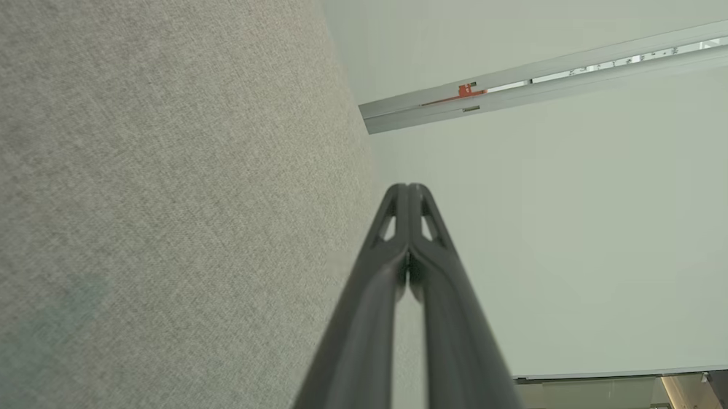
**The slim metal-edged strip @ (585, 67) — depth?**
601 millimetres

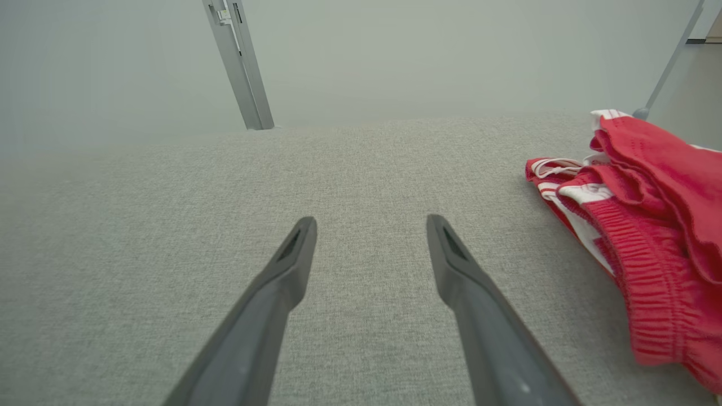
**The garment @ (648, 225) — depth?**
129 millimetres

